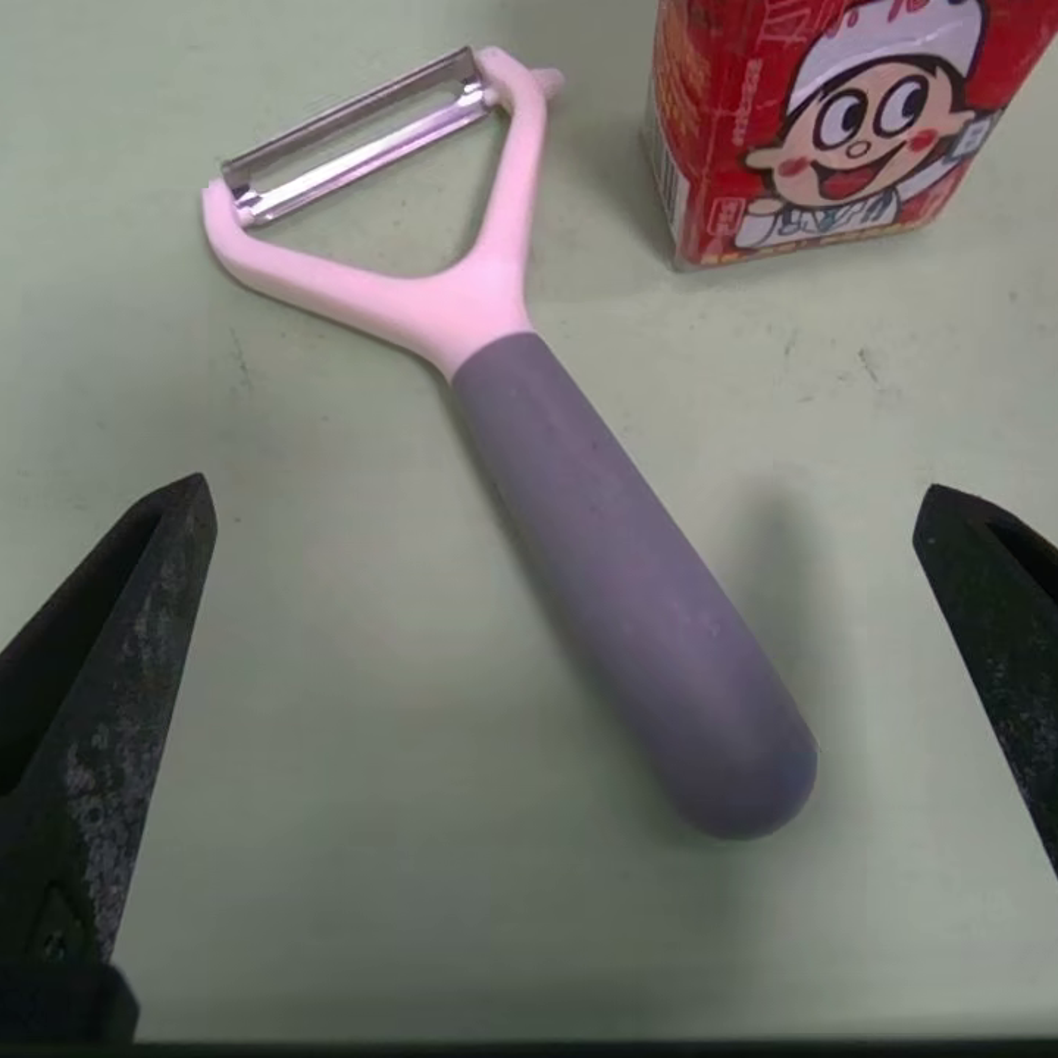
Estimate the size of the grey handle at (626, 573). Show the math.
Real size ≈ 8.5 cm
Edge pixels: (490, 346), (778, 826)
Size in pixels = √((778 - 490)² + (826 - 346)²) = 560 px
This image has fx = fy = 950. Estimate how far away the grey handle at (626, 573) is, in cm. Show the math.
Distance from the camera = focal length × real size / size in pixels = 950 × 8.5 / 560 = 14.4 cm
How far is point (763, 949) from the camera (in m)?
0.14
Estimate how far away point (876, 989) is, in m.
0.14
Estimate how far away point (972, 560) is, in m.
0.11
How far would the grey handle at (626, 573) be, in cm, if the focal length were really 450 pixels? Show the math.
Distance from the camera = focal length × real size / size in pixels = 450 × 8.5 / 560 = 6.8 cm
